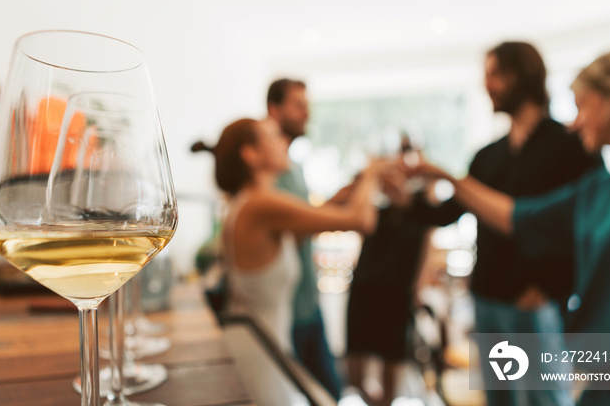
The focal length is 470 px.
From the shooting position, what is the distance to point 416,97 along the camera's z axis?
21.0 feet

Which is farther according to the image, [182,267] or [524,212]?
[182,267]

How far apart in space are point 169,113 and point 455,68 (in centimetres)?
421

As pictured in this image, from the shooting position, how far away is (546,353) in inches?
58.9

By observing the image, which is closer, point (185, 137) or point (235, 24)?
point (185, 137)

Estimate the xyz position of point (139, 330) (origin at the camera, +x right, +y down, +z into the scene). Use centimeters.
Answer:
(-32, 25, 93)

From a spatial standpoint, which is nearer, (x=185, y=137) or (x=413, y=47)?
(x=185, y=137)

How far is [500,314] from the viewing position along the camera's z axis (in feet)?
5.58

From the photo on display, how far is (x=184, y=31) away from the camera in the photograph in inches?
119

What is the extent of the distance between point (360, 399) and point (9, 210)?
2.89 m

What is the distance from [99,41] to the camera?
1.23 feet

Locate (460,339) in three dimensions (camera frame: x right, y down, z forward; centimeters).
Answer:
(136, 119, 408)

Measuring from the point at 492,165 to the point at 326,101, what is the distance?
4.79 m

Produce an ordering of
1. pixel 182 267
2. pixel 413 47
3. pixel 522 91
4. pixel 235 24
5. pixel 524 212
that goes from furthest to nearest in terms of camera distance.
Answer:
pixel 413 47, pixel 235 24, pixel 182 267, pixel 522 91, pixel 524 212

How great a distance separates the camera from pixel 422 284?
2.48 m

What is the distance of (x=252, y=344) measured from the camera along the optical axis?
1148 millimetres

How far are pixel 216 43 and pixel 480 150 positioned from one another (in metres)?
2.55

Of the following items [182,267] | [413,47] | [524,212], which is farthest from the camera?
[413,47]

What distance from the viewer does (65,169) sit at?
0.34 m

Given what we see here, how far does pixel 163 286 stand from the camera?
1.17 meters

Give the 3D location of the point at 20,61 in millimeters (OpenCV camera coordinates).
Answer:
(-202, -100, 341)

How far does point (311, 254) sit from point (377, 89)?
467 centimetres

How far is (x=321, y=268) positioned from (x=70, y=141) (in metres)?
5.49
